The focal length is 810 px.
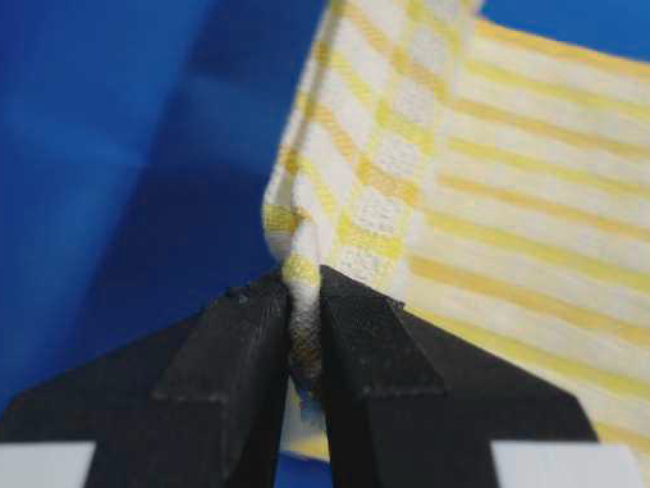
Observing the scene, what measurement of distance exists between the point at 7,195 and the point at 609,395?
0.16 metres

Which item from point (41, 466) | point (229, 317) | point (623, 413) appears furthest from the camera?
point (623, 413)

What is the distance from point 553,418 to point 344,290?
0.190ft

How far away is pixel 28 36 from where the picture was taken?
235mm

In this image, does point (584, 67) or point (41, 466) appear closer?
point (41, 466)

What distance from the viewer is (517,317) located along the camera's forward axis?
0.671ft

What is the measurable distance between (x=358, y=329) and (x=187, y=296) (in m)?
0.10

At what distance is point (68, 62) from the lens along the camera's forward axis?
231 mm

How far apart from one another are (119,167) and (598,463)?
0.17 meters

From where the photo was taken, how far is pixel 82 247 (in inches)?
8.36

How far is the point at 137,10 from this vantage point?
0.24m

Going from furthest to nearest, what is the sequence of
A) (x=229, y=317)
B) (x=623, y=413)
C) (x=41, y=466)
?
1. (x=623, y=413)
2. (x=229, y=317)
3. (x=41, y=466)

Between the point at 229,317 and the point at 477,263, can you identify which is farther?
the point at 477,263

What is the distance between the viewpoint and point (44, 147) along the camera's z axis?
0.22 metres

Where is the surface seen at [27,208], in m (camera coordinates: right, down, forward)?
(-0.080, -0.010, 0.216)

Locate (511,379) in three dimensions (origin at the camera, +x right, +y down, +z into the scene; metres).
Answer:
(0.020, 0.015, 0.089)

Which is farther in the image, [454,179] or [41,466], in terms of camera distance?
[454,179]

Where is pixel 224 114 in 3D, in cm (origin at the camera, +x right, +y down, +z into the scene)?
(-2.8, -3.6, 22.4)

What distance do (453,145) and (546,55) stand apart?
3.9cm

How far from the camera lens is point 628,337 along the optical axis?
20.2 cm

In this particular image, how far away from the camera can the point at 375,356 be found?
0.321ft

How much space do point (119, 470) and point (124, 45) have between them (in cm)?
18.3

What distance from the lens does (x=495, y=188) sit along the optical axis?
0.710 ft
